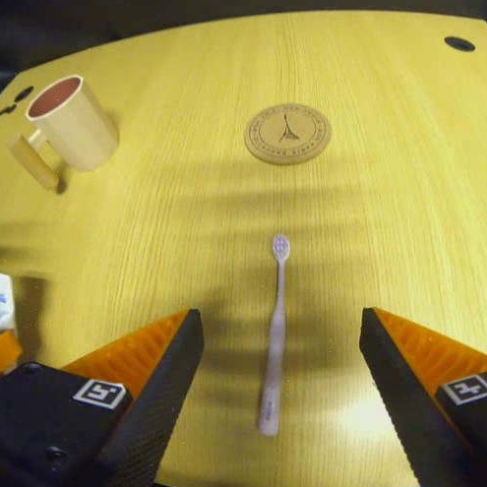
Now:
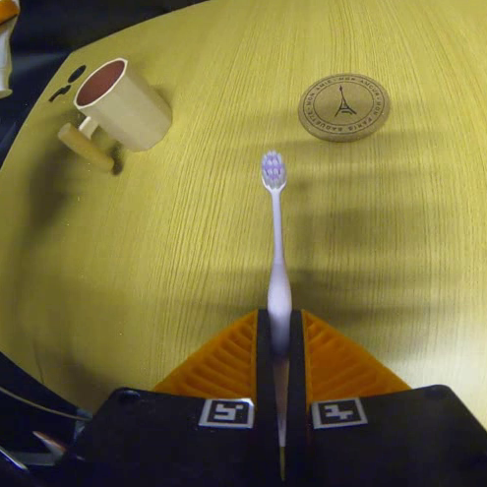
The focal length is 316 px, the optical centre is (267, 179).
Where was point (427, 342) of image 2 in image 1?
hidden
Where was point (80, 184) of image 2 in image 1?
[22, 201]
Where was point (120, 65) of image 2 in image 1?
[75, 81]
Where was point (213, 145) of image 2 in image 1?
[160, 166]
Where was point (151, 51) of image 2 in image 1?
[100, 76]
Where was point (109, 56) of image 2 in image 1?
[61, 76]
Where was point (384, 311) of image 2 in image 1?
[337, 318]
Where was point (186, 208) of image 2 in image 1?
[132, 226]
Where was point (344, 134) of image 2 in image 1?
[288, 157]
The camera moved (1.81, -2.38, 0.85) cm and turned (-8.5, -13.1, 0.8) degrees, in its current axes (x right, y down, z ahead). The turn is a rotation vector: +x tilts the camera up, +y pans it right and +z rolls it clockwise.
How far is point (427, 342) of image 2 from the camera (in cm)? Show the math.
In image 1: hidden, so can't triangulate
Depth ≈ 18.3 cm
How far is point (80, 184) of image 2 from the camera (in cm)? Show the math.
In image 1: (22, 201)
Lens distortion: too large to triangulate
Depth ≈ 38.5 cm
